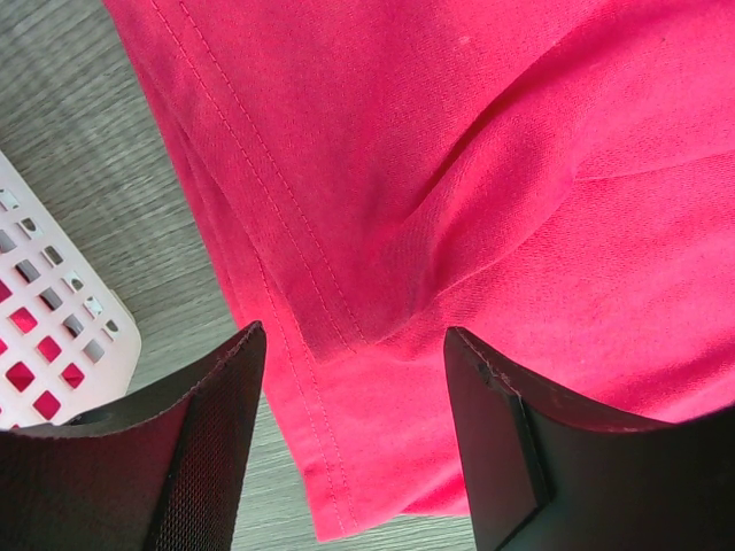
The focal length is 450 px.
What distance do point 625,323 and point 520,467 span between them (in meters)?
0.097

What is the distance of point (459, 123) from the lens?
0.117 m

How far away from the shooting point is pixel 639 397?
16.6 cm

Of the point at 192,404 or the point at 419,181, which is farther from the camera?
the point at 419,181

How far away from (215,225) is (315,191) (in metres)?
0.038

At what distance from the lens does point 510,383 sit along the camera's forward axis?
0.094 meters

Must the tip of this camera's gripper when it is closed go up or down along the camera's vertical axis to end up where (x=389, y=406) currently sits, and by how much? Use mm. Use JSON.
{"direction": "down", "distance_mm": 35}

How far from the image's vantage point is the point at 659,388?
6.42 inches

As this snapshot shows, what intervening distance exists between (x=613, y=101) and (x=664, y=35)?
1.6 centimetres

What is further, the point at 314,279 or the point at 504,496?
the point at 314,279

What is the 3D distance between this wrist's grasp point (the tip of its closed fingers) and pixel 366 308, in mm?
9

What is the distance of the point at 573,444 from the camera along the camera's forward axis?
0.062 meters

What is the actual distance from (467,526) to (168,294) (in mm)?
179

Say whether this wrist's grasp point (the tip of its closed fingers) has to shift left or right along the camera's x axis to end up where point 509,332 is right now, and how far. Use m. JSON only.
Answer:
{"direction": "right", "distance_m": 0.054}

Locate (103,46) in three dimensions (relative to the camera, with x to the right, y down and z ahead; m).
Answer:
(-0.081, -0.070, 0.136)

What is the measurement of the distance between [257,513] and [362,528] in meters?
0.062

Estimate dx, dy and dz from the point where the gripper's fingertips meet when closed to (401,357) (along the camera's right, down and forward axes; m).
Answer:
(0.016, 0.012, 0.024)

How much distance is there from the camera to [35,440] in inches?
1.67

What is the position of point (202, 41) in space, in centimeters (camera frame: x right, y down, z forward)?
(-4.7, -6.7, 12.7)

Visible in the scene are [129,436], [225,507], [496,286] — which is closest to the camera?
[129,436]

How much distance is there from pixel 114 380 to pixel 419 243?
0.366 feet

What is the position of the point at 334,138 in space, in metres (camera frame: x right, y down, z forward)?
(-0.010, -0.042, 0.136)

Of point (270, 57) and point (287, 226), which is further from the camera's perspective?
point (287, 226)

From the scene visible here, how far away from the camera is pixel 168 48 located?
0.419ft

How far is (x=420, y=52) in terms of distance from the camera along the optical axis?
11.3cm

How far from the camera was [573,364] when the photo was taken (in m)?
0.166

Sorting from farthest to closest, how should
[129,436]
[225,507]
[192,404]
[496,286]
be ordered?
[496,286] → [225,507] → [192,404] → [129,436]
